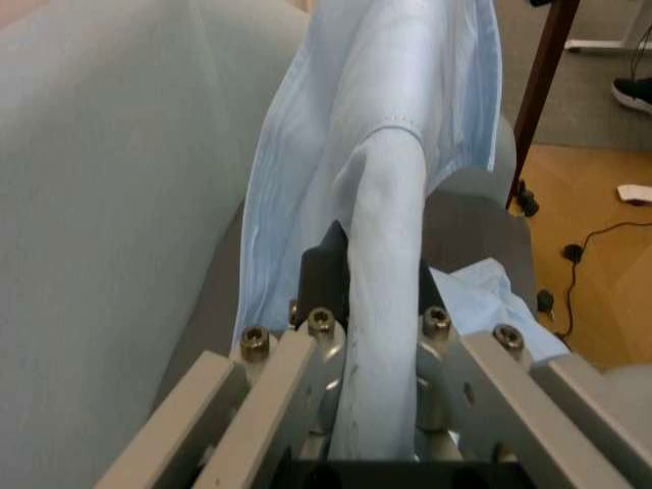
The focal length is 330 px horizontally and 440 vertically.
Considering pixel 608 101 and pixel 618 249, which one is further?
pixel 608 101

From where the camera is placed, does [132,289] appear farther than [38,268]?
Yes

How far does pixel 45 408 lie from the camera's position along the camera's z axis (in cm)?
36.5

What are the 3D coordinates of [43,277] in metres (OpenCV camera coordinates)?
(-0.311, 0.027, 0.363)

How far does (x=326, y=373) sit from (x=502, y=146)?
62.7cm

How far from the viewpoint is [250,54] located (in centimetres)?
61.5

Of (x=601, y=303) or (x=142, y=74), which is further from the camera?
(x=601, y=303)

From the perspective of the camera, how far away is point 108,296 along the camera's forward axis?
17.35 inches

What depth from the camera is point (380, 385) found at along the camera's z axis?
0.289 feet

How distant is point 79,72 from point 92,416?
0.324 m

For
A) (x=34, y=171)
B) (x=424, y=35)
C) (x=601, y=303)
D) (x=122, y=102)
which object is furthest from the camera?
(x=601, y=303)

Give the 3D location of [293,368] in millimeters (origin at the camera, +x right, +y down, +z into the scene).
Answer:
(-7, 21, 75)

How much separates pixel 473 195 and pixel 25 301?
711 mm

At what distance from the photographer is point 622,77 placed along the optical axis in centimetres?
151.6

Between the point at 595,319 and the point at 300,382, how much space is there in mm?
1179

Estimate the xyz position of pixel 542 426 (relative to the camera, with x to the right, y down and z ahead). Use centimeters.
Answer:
(4.0, 2.5, 6.0)

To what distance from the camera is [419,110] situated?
107mm

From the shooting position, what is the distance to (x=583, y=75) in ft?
5.146

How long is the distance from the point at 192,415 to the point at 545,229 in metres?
1.322

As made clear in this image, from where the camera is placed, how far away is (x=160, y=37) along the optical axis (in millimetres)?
527

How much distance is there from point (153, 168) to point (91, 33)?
0.494 feet

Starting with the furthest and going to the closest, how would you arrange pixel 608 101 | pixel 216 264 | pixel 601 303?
pixel 608 101
pixel 601 303
pixel 216 264

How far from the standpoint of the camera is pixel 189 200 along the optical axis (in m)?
0.602
